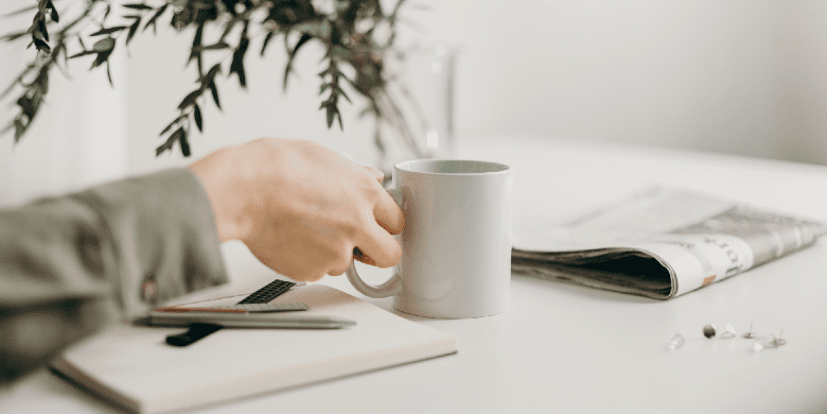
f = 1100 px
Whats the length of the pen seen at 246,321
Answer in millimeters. ~127mm
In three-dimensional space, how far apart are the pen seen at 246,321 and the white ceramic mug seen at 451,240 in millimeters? ~146mm
